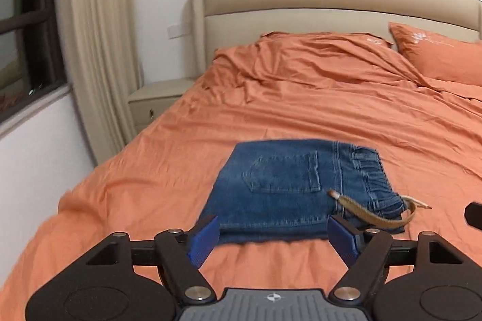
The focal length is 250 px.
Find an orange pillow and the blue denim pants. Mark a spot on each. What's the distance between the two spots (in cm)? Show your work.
Orange pillow: pixel (446, 57), depth: about 103.1 cm
Blue denim pants: pixel (289, 189), depth: about 42.8 cm
Offset across the image: about 107.7 cm
Depth offset = 103.1 - 42.8 = 60.3 cm
Distance = sqrt(offset across the image^2 + depth offset^2) = sqrt(107.7^2 + 60.3^2) = 123.4 cm
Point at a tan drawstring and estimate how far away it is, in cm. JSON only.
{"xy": [370, 215], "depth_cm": 36.3}
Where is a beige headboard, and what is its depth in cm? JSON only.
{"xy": [340, 10], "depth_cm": 121.8}
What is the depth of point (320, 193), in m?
0.404
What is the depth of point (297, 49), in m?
1.060
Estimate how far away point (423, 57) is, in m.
1.070
